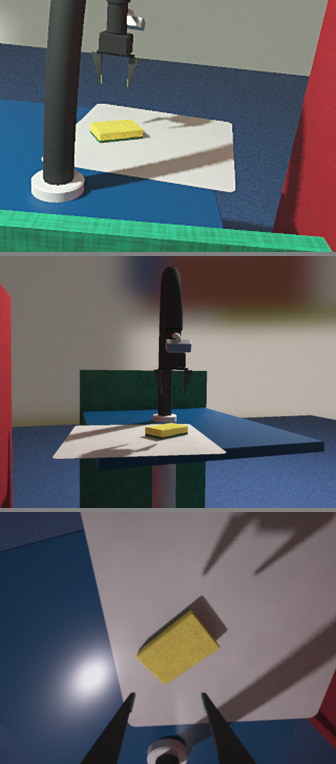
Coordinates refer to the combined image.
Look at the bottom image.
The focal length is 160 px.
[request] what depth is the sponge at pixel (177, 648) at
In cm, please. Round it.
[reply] The camera is 24 cm from the sponge at pixel (177, 648).
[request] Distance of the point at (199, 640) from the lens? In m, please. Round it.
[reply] Roughly 0.23 m.
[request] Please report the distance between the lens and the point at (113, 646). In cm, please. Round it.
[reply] Somewhere near 27 cm.
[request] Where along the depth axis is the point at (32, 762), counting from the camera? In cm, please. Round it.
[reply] Maybe 153 cm.
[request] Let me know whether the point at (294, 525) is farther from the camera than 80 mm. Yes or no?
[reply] yes
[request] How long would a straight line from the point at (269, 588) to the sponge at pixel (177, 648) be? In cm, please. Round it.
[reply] My estimate is 16 cm.
